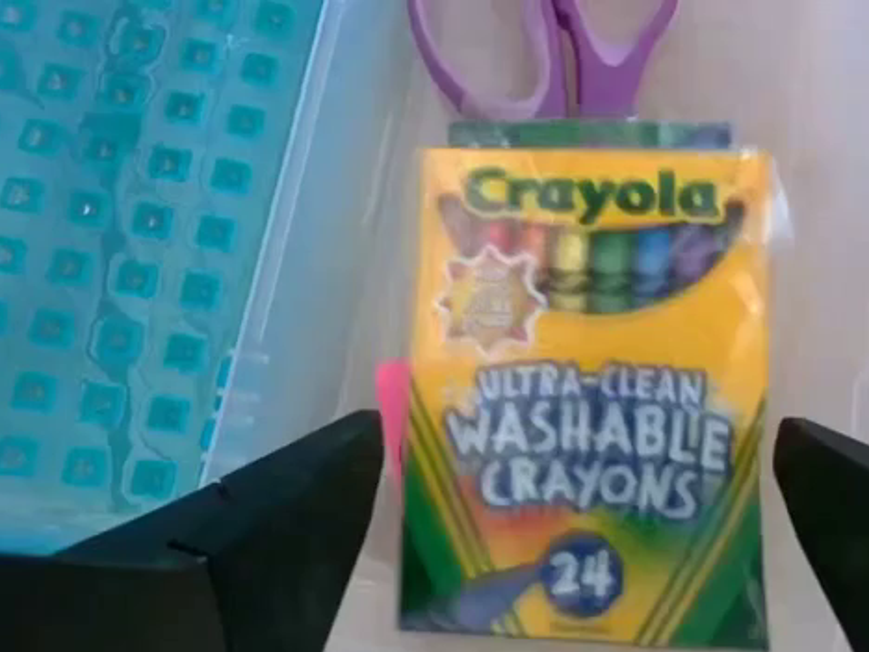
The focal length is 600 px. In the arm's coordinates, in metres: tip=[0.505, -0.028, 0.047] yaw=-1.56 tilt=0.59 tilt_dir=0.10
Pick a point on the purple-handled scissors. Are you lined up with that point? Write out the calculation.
Purple-handled scissors: pixel (613, 65)
Where the gripper would land: (579, 447)
Offset right in the picture ≈ 0.011 m
Offset up in the picture ≈ 0.104 m
Picture right, in the arm's axes = (cos(yaw), sin(yaw)) = (cos(-1.56), sin(-1.56)) = (0.011, -1.000)
Picture up, in the arm's axes = (-sin(yaw), cos(yaw)) = (1.000, 0.011)
Move = offset right * picture right + offset up * picture up = 0.011 * (0.011, -1.000) + 0.104 * (1.000, 0.011) = (0.104, -0.010) m
New position = tip + move = (0.505, -0.028) + (0.104, -0.010) = (0.609, -0.038) m
Distance to move = sqrt(0.104^2 + (-0.010)^2) = 0.104 m
Lined up (within 0.02 m)? 0.104 >= 0.02, so no
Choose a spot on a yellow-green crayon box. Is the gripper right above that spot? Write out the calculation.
Yellow-green crayon box: pixel (583, 539)
Where the gripper would land: (579, 447)
Offset right in the picture ≈ 0.000 m
Offset up in the picture ≈ -0.017 m
Picture right, in the arm's axes = (cos(yaw), sin(yaw)) = (cos(-1.56), sin(-1.56)) = (0.011, -1.000)
Picture up, in the arm's axes = (-sin(yaw), cos(yaw)) = (1.000, 0.011)
Move = offset right * picture right + offset up * picture up = 0.000 * (0.011, -1.000) + (-0.017) * (1.000, 0.011) = (-0.017, 0.000) m
New position = tip + move = (0.505, -0.028) + (-0.017, 0.000) = (0.488, -0.028) m
Distance to move = sqrt((-0.017)^2 + 0.000^2) = 0.017 m
Lined up (within 0.02 m)? 0.017 < 0.02, so yes
